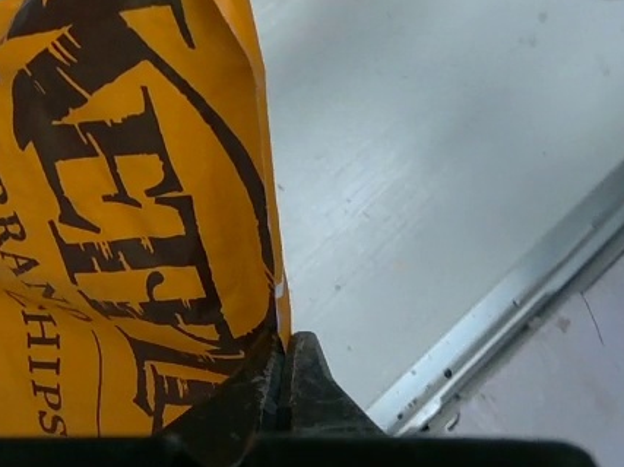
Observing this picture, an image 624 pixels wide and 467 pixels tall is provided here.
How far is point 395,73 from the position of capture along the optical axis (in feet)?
1.089

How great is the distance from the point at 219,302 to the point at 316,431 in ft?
0.237

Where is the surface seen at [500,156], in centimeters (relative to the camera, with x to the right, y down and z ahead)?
(11.5, -4.6, 35.3)

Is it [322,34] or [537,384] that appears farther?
[537,384]

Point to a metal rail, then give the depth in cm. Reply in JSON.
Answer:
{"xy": [572, 260], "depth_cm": 37.2}

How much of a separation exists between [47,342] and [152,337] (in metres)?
0.060

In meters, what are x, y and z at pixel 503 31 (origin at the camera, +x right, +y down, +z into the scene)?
(0.113, -0.119, 0.347)

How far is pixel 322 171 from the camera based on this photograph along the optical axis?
1.065 feet

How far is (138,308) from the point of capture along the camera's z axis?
0.159 meters

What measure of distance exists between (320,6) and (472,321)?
0.205 meters

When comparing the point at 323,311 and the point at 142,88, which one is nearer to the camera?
the point at 142,88

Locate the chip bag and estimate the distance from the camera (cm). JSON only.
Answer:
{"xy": [75, 216], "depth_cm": 15.9}

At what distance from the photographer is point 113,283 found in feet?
0.524

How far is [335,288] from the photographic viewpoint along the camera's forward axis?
33.1cm

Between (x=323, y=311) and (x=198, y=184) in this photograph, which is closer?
(x=198, y=184)

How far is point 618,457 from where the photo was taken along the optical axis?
0.391m

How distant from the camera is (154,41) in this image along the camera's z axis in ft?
0.434

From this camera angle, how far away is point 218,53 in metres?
0.128

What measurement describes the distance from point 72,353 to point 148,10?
0.409 ft
